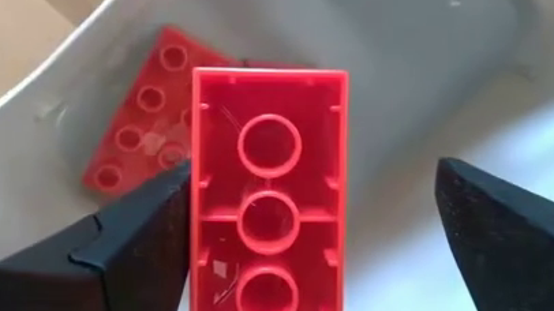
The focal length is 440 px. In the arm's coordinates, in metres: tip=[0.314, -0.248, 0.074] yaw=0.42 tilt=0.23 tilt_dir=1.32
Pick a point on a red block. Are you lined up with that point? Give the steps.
Red block: pixel (269, 223)
Going straight down, the gripper lands at: (325, 175)
Gap right in the image ≈ -0.016 m
Gap up in the image ≈ -0.004 m
Image right, in the arm's axes = (cos(yaw), sin(yaw)) = (cos(0.42), sin(0.42)) = (0.913, 0.408)
Image up, in the arm's axes = (-sin(yaw), cos(yaw)) = (-0.408, 0.913)
Move = gap right * image right + gap up * image up = -0.016 * (0.913, 0.408) + (-0.004) * (-0.408, 0.913) = (-0.013, -0.010) m
Goal = tip + move = (0.314, -0.248) + (-0.013, -0.010) = (0.301, -0.258) m
Distance to move = sqrt((-0.013)^2 + (-0.010)^2) = 0.016 m
Lined up (within 0.02 m)? 0.016 < 0.02, so yes
